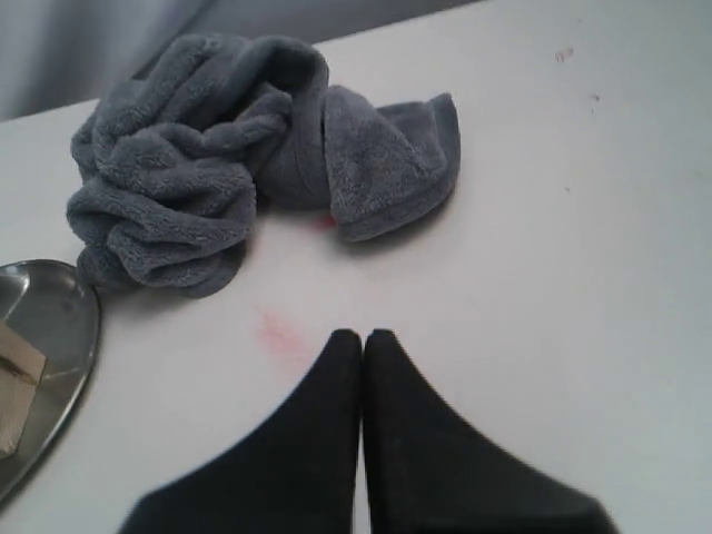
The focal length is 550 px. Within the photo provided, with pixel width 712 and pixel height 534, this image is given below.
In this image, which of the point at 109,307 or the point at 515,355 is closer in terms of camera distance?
the point at 515,355

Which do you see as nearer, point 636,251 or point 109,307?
point 636,251

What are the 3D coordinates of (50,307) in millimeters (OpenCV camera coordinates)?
(-253, 52, 461)

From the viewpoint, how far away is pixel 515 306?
333 millimetres

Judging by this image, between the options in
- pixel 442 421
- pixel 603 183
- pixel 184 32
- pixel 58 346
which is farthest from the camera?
pixel 184 32

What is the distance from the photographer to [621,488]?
0.831 ft

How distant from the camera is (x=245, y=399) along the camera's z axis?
347mm

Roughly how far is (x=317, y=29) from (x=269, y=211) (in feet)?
1.796

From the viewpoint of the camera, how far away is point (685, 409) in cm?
26.8

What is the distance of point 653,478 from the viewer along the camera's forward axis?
252 millimetres

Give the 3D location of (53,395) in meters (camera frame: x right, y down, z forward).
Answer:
(-0.214, 0.107, 0.394)

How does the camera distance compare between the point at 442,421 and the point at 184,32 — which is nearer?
the point at 442,421

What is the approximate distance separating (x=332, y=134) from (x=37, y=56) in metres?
0.792

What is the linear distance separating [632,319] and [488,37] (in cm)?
33.6

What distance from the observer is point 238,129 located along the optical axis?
40.4 cm

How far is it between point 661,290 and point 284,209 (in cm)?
28.2

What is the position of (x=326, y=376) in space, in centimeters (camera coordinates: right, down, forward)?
(-0.5, 2.2, 9.3)

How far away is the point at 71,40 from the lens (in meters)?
0.917

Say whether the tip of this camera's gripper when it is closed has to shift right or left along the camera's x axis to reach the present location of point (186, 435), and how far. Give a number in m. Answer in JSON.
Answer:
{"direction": "left", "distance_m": 0.106}

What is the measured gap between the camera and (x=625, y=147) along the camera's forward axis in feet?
1.287

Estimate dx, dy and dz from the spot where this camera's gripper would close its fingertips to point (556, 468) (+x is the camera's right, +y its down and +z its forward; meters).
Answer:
(0.096, 0.074, 0.146)

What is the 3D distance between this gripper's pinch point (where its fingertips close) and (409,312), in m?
0.236

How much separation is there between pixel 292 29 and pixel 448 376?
2.454ft

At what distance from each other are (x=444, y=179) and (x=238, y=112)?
170 millimetres

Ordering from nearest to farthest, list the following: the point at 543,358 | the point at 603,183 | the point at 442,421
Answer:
the point at 442,421, the point at 543,358, the point at 603,183

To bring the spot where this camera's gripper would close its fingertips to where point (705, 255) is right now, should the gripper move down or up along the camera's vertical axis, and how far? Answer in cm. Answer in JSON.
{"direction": "up", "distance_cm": 2.8}

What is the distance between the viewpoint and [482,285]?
1.152 ft
